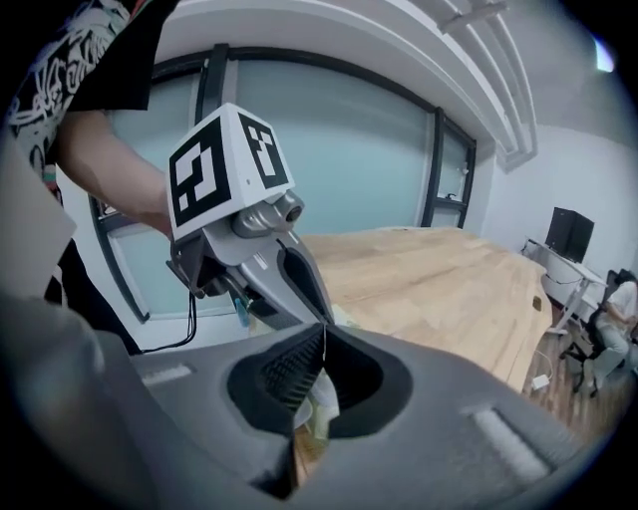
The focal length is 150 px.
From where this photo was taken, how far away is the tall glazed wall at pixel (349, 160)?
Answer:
0.923 m
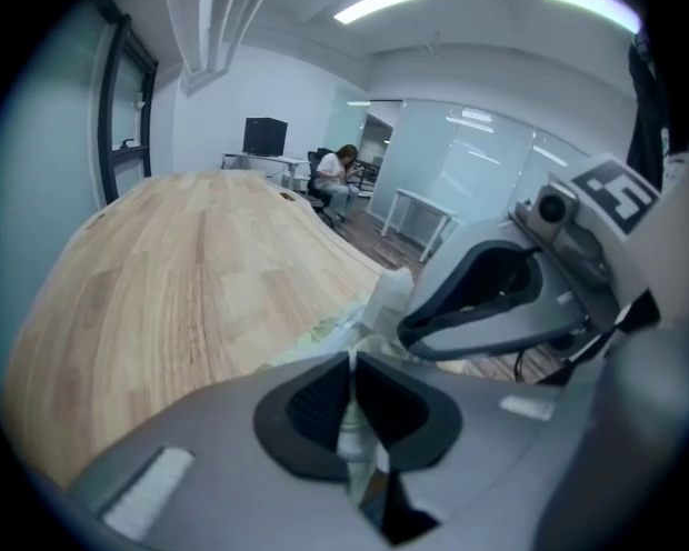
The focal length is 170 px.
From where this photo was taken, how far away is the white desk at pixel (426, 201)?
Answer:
1.983 m
